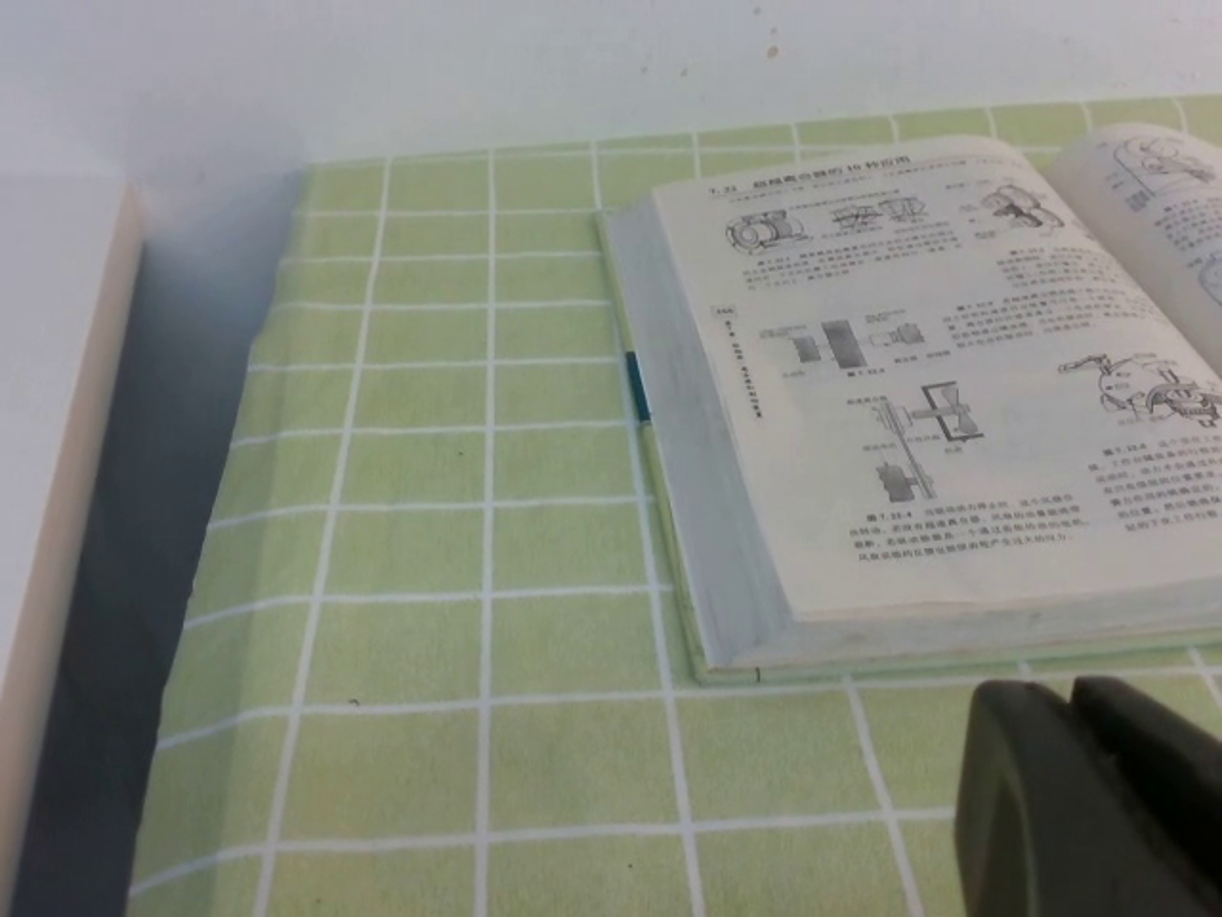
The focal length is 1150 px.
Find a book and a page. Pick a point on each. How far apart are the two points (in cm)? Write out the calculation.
Book: pixel (927, 362), depth ≈ 40.3 cm
Page: pixel (974, 421), depth ≈ 37.6 cm
Difference in the image plane ≈ 2.3 cm
Depth difference = 40.3 - 37.6 = 2.7 cm
Straight-line distance = √(difference in the image plane² + depth difference²) = √(2.3² + 2.7²) = 3.5 cm
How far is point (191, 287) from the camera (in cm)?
59.8
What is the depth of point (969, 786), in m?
0.114
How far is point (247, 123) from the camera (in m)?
0.547
